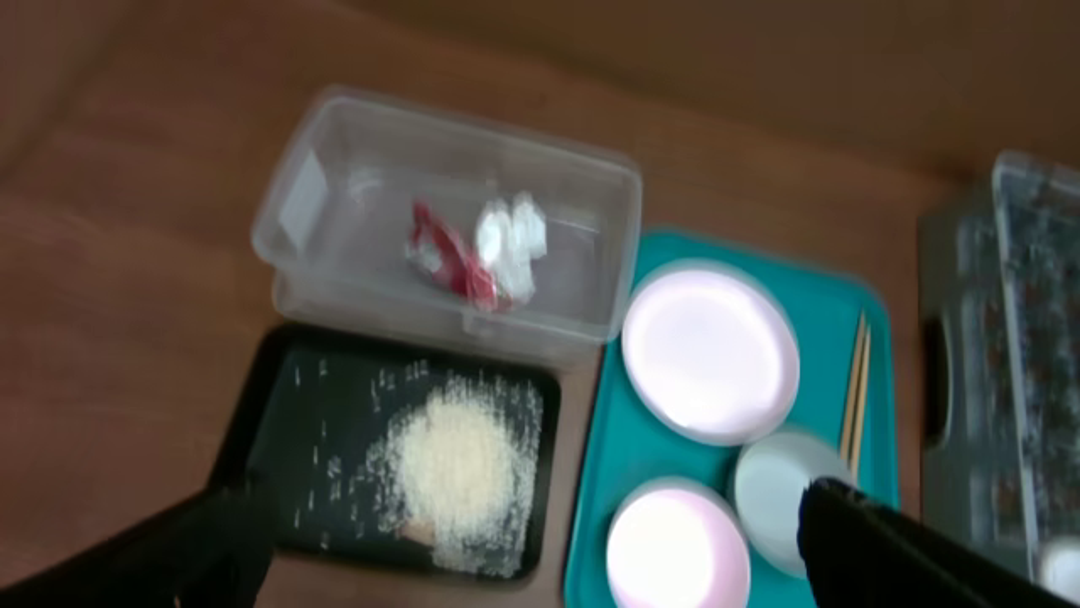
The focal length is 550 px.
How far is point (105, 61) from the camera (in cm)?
61.6
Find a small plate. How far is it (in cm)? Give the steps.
Pixel: (675, 544)
Edge pixels: (608, 542), (745, 542)
Size in pixels = 745 - 608 = 137 px
Physical size ≈ 11.5 cm
Depth = focal length * physical size / size in pixels = 550 * 11.5 / 137 = 46.2 cm
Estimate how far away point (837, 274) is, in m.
0.638
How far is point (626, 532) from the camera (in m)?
0.470
